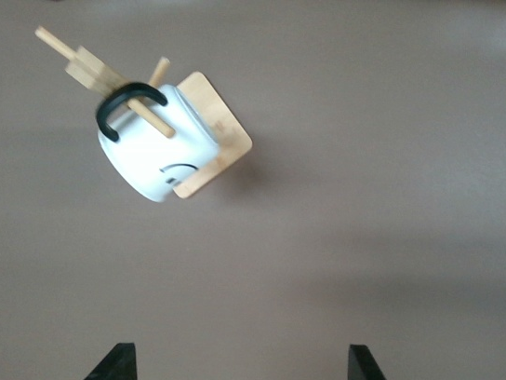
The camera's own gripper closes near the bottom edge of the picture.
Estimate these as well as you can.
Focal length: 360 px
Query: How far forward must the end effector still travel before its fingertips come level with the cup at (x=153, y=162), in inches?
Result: About 7.0 inches.
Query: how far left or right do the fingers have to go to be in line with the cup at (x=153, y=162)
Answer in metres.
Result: 0.093 metres to the left.
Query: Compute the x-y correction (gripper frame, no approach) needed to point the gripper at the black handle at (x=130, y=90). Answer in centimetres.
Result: 10.4 centimetres to the left; 16.5 centimetres up.
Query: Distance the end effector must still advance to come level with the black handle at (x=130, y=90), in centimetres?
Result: About 15.5 centimetres.
